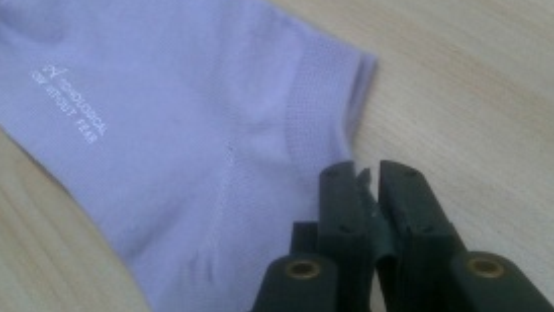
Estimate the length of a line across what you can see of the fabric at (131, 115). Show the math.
Physical span ~ 9.2 cm
Edge pixels: (58, 177), (266, 3)
Apparent span = sqrt((266 - 58)**2 + (177 - 3)**2) = 271 px
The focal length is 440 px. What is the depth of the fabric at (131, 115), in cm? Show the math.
Depth = focal length * physical span / apparent span = 440 * 9.2 / 271 = 14.9 cm
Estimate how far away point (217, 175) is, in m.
0.123
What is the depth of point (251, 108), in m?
0.132
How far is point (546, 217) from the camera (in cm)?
12.1
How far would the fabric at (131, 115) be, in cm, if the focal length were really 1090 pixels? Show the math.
Depth = focal length * physical span / apparent span = 1090 * 9.2 / 271 = 37.0 cm
